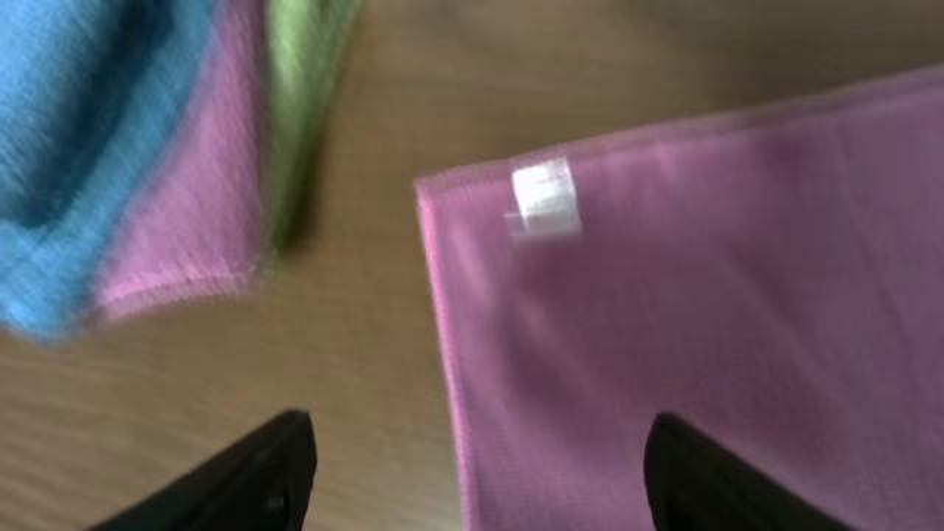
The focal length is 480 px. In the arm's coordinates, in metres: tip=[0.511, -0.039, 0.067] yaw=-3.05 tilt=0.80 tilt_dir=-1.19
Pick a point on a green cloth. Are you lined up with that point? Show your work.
Green cloth: pixel (310, 24)
Going straight down, the gripper lands at: (529, 427)
Error right in the image: about -0.087 m
Error up in the image: about 0.164 m
Image right, in the arm's axes = (cos(yaw), sin(yaw)) = (cos(-3.05), sin(-3.05)) = (-0.996, -0.091)
Image up, in the arm's axes = (-sin(yaw), cos(yaw)) = (0.091, -0.996)
Move = error right * image right + error up * image up = -0.087 * (-0.996, -0.091) + 0.164 * (0.091, -0.996) = (0.102, -0.155) m
Target = tip + move = (0.511, -0.039) + (0.102, -0.155) = (0.613, -0.194) m
Length of the move = sqrt(0.102^2 + (-0.155)^2) = 0.186 m
Lined up (within 0.02 m)? 0.186 >= 0.02, so no
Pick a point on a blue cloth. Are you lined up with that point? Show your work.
Blue cloth: pixel (133, 89)
Going straight down, the gripper lands at: (529, 427)
Error right in the image: about -0.125 m
Error up in the image: about 0.111 m
Image right, in the arm's axes = (cos(yaw), sin(yaw)) = (cos(-3.05), sin(-3.05)) = (-0.996, -0.091)
Image up, in the arm's axes = (-sin(yaw), cos(yaw)) = (0.091, -0.996)
Move = error right * image right + error up * image up = -0.125 * (-0.996, -0.091) + 0.111 * (0.091, -0.996) = (0.135, -0.099) m
Target = tip + move = (0.511, -0.039) + (0.135, -0.099) = (0.646, -0.138) m
Length of the move = sqrt(0.135^2 + (-0.099)^2) = 0.167 m
Lined up (within 0.02 m)? 0.167 >= 0.02, so no
